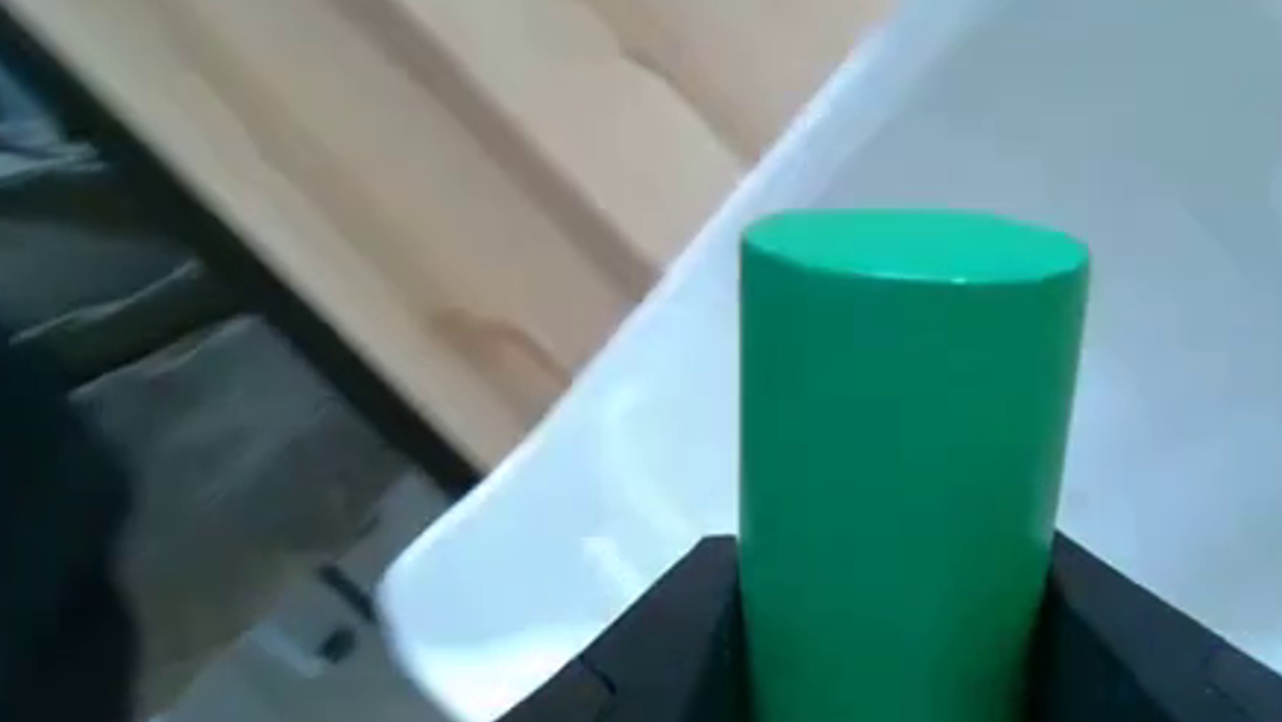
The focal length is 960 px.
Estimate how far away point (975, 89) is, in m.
0.179
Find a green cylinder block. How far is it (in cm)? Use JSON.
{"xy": [913, 494], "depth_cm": 7.5}
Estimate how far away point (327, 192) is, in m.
0.250
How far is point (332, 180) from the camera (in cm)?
24.8
